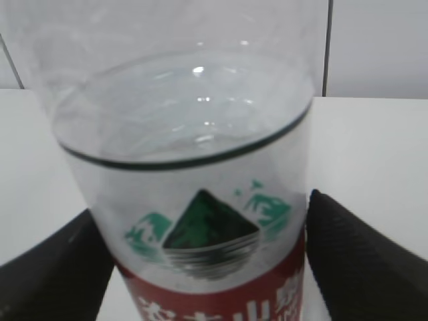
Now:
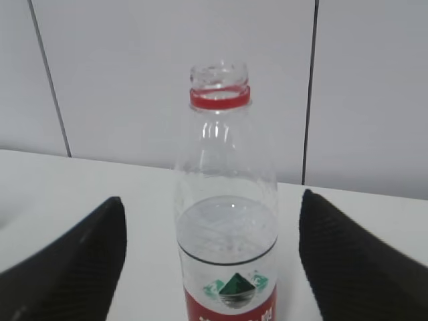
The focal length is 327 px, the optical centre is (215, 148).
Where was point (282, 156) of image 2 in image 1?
[295, 59]
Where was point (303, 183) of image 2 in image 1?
[324, 97]
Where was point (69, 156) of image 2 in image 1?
[22, 88]
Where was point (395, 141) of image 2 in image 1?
out of view
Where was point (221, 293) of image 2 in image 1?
[168, 245]
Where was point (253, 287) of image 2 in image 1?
[254, 229]
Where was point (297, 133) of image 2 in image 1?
[317, 20]
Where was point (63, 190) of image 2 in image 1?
[6, 126]
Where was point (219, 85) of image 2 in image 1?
out of view
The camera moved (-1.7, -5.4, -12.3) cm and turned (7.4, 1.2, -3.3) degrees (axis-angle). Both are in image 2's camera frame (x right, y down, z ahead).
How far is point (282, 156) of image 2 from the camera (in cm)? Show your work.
Same point in image 1: (295, 59)
Lens distortion: small
With the camera's turn undone = (295, 59) rotated by (-7.4, -1.2, 3.3) degrees = (290, 108)
Disparity in y = 108 - 156 = -48 px
Pixels from centre = 108 - 148 = -40 px
Depth = (focal length * move down - pixels from centre * move ahead) / disparity = (327 * (-5.4) - (-40) * (-12.3)) / (-48) = (-1765.8 - 492) / (-48) = -2257.8 / (-48) = 47.0 cm
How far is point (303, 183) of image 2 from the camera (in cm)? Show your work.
Same point in image 1: (324, 97)
Lens distortion: small
With the camera's turn undone = (324, 97) rotated by (-7.4, -1.2, 3.3) degrees = (317, 146)
Disparity in y = 146 - 183 = -37 px
Pixels from centre = 146 - 148 = -2 px
Depth = (focal length * move down - pixels from centre * move ahead) / disparity = (327 * (-5.4) - (-2) * (-12.3)) / (-37) = (-1765.8 - 24.6) / (-37) = -1790.4 / (-37) = 48.4 cm
